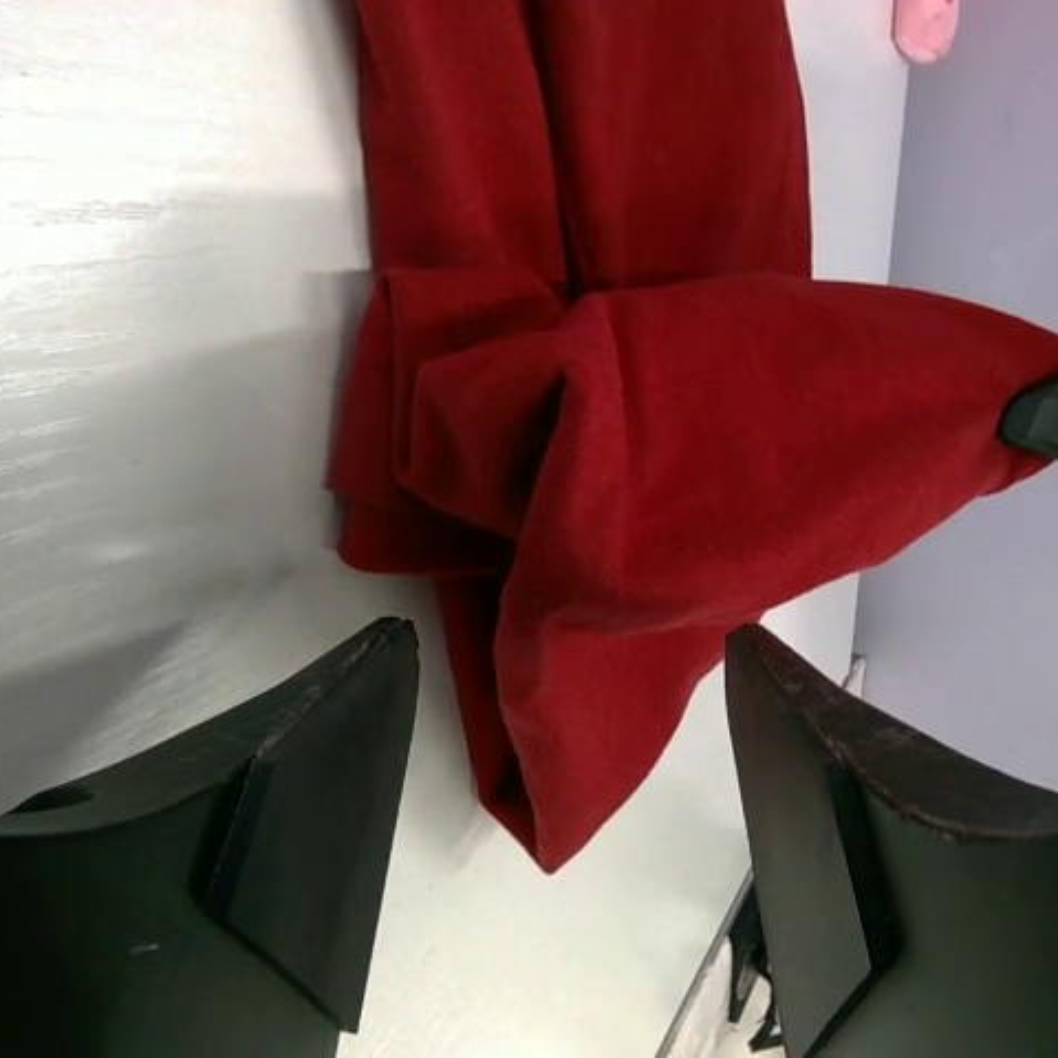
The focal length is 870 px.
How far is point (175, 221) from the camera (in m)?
0.129
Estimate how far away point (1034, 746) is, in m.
0.801
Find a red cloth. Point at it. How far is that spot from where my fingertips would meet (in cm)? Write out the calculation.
Where the fingertips would meet: pixel (574, 635), depth ≈ 14.9 cm
Red cloth: pixel (629, 430), depth ≈ 16.3 cm
Ahead = object depth - fingertip depth = 16.3 - 14.9 = 1.4 cm
Right of the fingertips ≈ 1.0 cm
Down from the fingertips ≈ -3.7 cm
Straight-line distance = √(ahead² + right² + down²) = √(1.4² + 1.0² + (-3.7)²) = 4.1 cm
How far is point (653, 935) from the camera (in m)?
0.397
